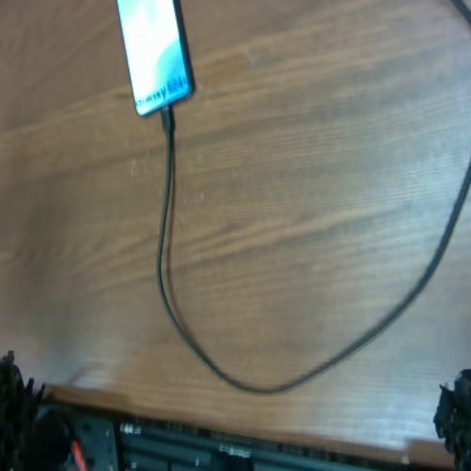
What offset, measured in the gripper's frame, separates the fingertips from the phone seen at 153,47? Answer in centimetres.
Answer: Left by 9.7 cm, up by 6.5 cm, forward by 39.2 cm
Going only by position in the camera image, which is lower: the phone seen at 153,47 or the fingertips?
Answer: The fingertips
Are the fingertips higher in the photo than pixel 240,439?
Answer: Yes
